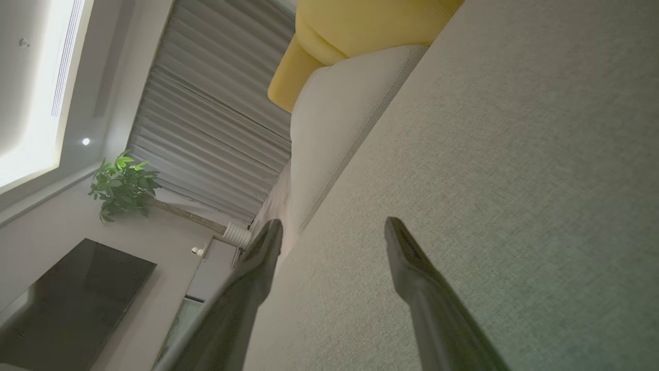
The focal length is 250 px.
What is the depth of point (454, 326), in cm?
6.1
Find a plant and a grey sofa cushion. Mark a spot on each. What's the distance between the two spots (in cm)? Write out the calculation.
Plant: at (124, 184), depth ≈ 291.0 cm
Grey sofa cushion: at (353, 99), depth ≈ 64.5 cm
Gap in the image plane ≈ 246.3 cm
Depth gap = 291.0 - 64.5 = 226.5 cm
Distance = √(gap in the image plane² + depth gap²) = √(246.3² + 226.5²) = 334.6 cm
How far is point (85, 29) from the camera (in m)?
2.242
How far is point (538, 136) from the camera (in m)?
0.152
